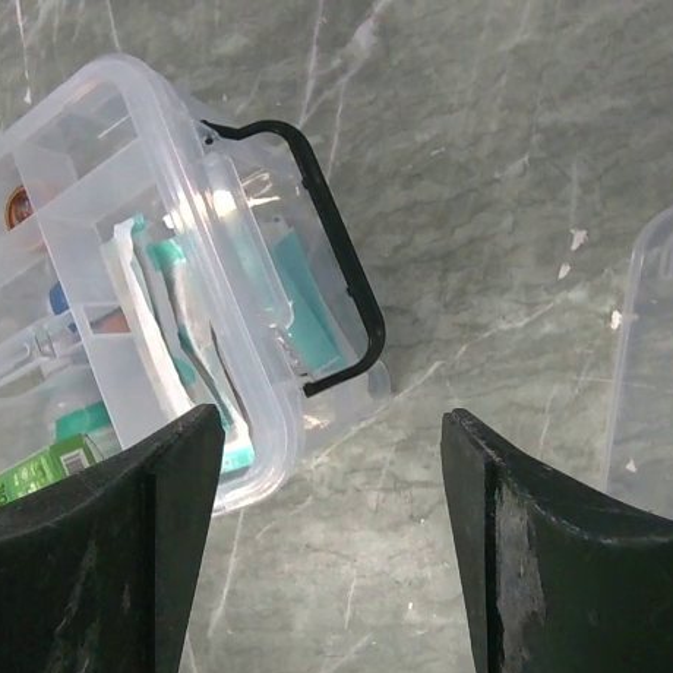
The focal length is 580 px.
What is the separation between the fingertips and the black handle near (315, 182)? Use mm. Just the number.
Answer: 117
